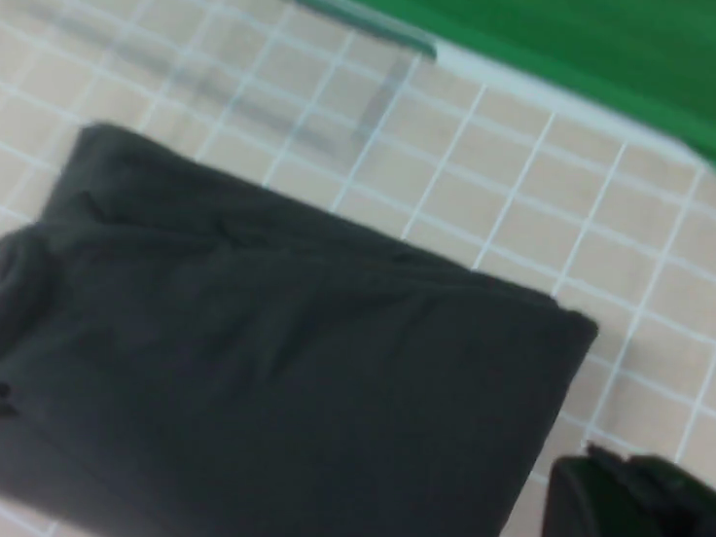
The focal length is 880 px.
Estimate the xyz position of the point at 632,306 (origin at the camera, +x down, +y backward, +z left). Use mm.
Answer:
(23, -535, -161)

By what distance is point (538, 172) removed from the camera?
572mm

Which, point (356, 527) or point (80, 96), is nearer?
point (356, 527)

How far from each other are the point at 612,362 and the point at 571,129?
15.7cm

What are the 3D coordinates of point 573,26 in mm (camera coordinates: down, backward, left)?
(-147, -555, -130)

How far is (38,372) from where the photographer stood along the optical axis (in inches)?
19.28

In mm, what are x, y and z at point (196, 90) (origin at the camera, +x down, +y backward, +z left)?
(-121, -599, 110)

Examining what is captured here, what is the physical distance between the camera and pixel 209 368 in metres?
0.490

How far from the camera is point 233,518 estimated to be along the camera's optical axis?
0.464m

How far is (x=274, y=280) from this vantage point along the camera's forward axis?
0.506 meters

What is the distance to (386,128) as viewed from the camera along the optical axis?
1.920ft

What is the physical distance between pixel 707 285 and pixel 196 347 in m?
0.302

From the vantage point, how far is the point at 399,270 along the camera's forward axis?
51.3cm

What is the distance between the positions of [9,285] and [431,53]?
0.316 m

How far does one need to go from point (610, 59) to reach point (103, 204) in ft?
1.064

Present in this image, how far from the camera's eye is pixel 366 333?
1.637 feet

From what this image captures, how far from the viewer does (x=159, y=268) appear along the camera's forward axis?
0.520 metres

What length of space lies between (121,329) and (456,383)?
0.636 ft

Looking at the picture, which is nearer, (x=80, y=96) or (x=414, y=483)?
(x=414, y=483)

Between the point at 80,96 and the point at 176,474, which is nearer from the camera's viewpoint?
the point at 176,474

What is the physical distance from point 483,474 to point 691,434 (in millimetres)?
120
